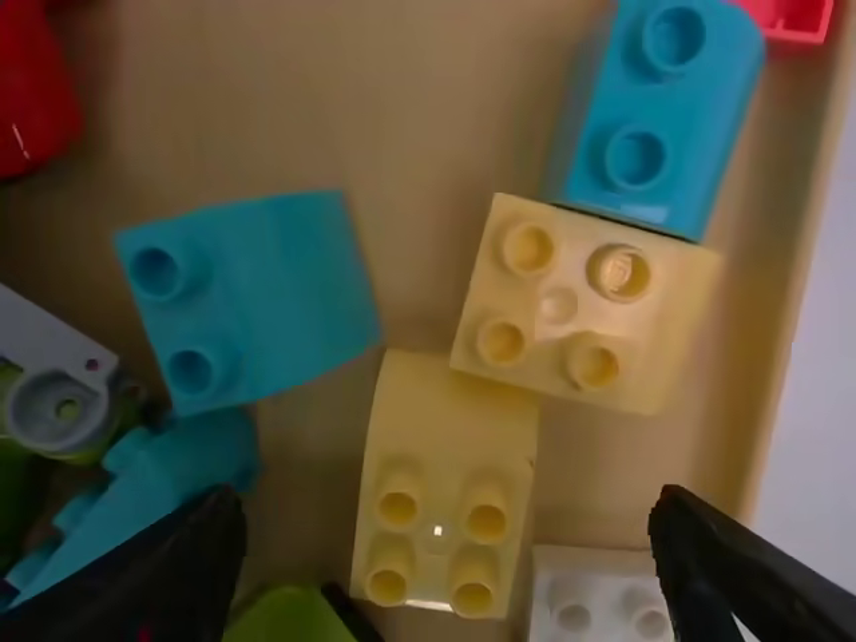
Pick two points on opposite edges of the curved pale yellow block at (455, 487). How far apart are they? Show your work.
Physical size ≈ 3.3 cm
Edge pixels: (361, 474), (530, 498)
Apparent size = sqrt((530 - 361)^2 + (498 - 474)^2) = 171 px
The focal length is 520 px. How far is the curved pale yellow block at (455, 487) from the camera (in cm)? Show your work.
Distance = focal length * physical size / apparent size = 520 * 3.3 / 171 = 10.0 cm
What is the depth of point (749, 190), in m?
0.103
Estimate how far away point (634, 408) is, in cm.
9.4
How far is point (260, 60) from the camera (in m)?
0.103
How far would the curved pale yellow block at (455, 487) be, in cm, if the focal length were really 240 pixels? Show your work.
Distance = focal length * physical size / apparent size = 240 * 3.3 / 171 = 4.6 cm
